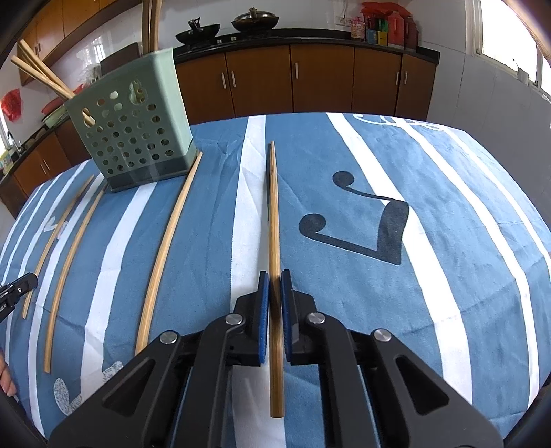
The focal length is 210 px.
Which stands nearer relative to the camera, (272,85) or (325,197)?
(325,197)

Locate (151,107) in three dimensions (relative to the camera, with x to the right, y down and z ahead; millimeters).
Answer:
(-121, -113, 158)

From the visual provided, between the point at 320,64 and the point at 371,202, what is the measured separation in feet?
4.206

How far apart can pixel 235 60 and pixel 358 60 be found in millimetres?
765

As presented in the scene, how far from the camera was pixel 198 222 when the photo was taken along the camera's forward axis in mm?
175

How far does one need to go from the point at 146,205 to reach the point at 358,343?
22.2cm

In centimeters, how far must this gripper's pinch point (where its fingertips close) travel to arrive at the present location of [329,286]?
3.4

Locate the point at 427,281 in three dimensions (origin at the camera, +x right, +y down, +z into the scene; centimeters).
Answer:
(11.2, 4.2, 12.2)

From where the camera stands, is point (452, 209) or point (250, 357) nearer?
point (250, 357)

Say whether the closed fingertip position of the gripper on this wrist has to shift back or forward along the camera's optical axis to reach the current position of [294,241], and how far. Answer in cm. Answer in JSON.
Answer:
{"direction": "forward", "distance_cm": 2.6}

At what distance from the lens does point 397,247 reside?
14.4cm

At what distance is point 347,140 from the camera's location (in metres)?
0.256

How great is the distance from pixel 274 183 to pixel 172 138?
0.119 m

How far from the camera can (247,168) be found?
221mm

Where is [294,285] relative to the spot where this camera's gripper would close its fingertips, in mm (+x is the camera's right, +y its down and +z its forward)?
(11, 3, 3)

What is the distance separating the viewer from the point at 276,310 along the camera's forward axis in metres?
0.117

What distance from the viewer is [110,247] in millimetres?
161

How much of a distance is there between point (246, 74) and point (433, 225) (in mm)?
1283

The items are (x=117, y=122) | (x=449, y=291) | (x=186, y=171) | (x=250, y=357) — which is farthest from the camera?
(x=186, y=171)

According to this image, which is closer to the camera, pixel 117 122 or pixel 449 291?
pixel 449 291

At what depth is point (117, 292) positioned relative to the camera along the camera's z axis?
131 mm

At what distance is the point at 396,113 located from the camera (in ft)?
4.200

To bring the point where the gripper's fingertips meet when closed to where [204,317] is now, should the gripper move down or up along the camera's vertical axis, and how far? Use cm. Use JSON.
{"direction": "down", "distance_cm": 2.3}

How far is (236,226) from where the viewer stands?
0.553 ft

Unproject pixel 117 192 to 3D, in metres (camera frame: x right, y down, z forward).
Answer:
(-0.209, -0.041, 0.222)

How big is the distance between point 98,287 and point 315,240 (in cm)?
19.3

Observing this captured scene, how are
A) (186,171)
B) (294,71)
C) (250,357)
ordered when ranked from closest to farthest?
(250,357), (186,171), (294,71)
